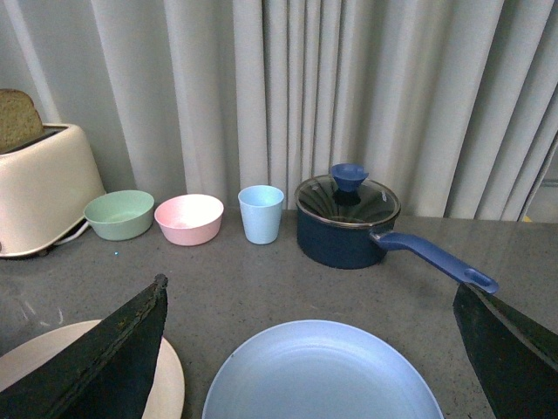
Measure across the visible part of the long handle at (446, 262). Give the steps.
Physical size ≈ 16.2 cm
Edge pixels: (381, 234), (499, 285)
Size in the image = √((499 − 381)² + (285 − 234)²) = 129 px
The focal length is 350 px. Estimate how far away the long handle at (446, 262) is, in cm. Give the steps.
Depth = focal length × physical size ÷ size in the image = 350 × 16.2 ÷ 129 = 44.0 cm
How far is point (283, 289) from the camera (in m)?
0.505
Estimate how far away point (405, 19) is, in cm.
51.5
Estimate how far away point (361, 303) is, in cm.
48.3
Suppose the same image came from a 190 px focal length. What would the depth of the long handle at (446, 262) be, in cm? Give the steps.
Depth = focal length × physical size ÷ size in the image = 190 × 16.2 ÷ 129 = 23.9 cm
